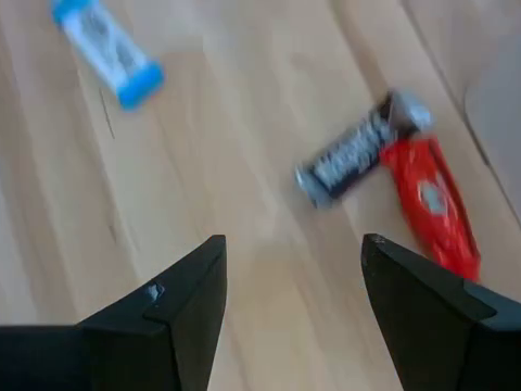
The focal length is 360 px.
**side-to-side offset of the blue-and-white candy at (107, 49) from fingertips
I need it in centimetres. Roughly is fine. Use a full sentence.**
Lining my fingers up with the blue-and-white candy at (107, 49) takes a sideways move of 12 cm to the left.

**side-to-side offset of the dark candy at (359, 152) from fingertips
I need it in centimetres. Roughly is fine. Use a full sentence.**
Lining my fingers up with the dark candy at (359, 152) takes a sideways move of 4 cm to the right.

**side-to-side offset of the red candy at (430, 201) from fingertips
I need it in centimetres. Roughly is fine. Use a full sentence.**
Lining my fingers up with the red candy at (430, 201) takes a sideways move of 8 cm to the right.

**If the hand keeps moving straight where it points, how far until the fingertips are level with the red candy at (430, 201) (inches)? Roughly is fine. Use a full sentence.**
The forward distance from the fingertips along the gripper's pointing direction to the red candy at (430, 201) is 3 in.

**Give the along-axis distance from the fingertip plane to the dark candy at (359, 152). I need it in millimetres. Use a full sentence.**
The fingertips would draw even with the dark candy at (359, 152) after a forward move of 110 mm.

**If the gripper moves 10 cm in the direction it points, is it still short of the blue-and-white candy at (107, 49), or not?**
yes

